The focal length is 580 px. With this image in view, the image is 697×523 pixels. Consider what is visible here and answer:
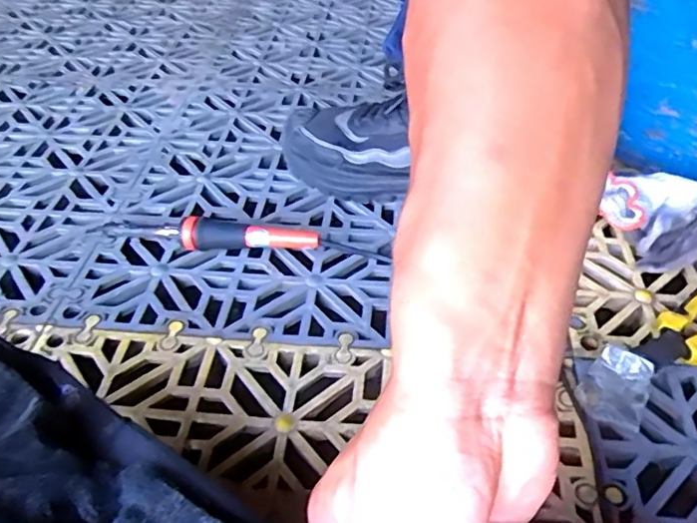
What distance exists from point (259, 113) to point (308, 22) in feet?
0.917

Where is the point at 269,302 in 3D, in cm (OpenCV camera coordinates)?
(-6.4, 3.4, 46.8)

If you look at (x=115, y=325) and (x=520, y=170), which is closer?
(x=520, y=170)

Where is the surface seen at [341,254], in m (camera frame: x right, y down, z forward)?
(-0.006, -0.007, 0.508)

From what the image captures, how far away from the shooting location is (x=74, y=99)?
714mm

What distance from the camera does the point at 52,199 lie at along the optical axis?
565 millimetres

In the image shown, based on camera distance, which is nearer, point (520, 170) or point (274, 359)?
point (520, 170)

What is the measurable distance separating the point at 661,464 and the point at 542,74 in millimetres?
271

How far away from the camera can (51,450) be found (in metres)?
0.280

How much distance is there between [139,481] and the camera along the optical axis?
0.268 meters

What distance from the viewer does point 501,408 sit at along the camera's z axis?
0.651 ft

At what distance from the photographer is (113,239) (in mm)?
521

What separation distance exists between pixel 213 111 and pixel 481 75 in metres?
0.519

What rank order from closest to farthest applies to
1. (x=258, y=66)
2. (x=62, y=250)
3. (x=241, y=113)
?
1. (x=62, y=250)
2. (x=241, y=113)
3. (x=258, y=66)

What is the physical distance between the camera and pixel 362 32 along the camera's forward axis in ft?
2.788

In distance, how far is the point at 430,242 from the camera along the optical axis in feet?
0.719

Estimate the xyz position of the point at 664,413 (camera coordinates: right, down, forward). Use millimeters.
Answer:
(215, 104, 391)

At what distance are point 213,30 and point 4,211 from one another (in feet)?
1.472

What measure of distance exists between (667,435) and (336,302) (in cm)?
25.1

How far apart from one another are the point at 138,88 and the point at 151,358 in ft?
1.431

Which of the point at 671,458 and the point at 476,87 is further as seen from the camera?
the point at 671,458

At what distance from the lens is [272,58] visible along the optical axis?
795 millimetres

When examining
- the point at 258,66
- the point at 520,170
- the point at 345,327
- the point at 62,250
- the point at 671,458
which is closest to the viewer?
the point at 520,170
